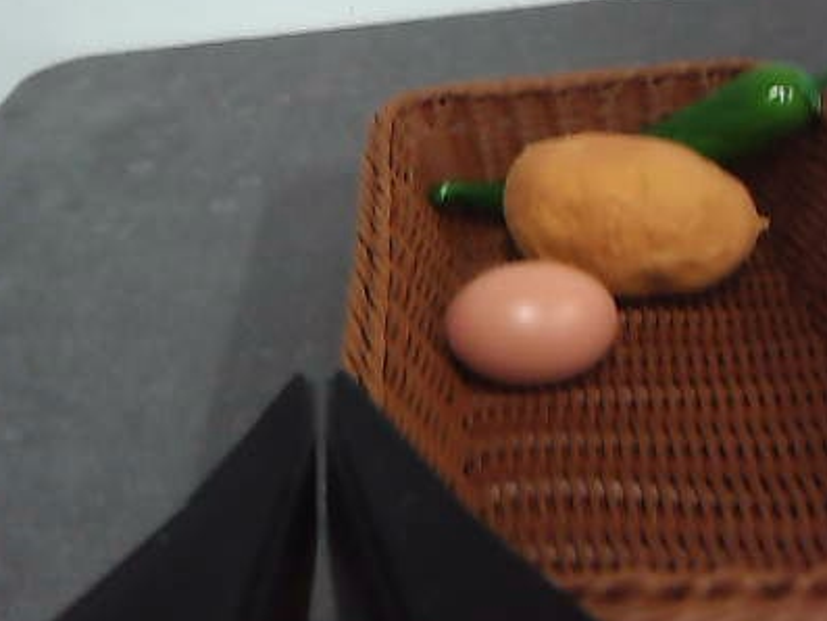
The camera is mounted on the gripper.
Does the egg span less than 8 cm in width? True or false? True.
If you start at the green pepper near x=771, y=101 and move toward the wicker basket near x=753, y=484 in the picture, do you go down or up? Down.
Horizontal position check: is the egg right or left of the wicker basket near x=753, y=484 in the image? Left.
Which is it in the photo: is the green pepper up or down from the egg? Up.
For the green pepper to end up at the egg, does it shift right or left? Left.
